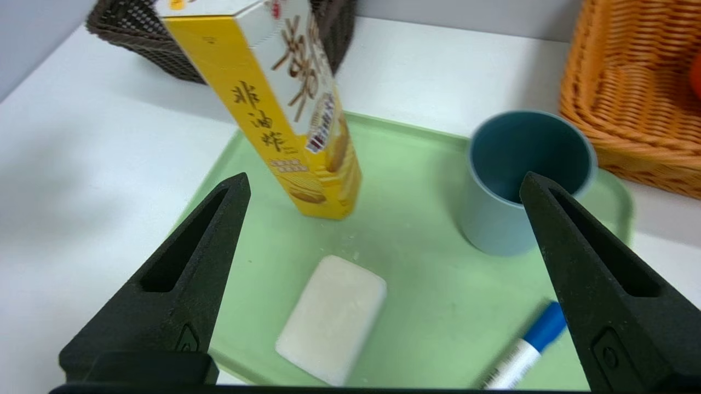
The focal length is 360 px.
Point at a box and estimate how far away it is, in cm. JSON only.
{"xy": [249, 41], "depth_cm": 15.8}
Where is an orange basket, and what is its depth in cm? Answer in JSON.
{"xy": [628, 100], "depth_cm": 32.7}
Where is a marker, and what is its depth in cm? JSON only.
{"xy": [549, 327], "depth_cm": 24.8}
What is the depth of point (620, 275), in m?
0.080
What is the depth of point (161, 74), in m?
0.494
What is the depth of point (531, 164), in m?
0.260
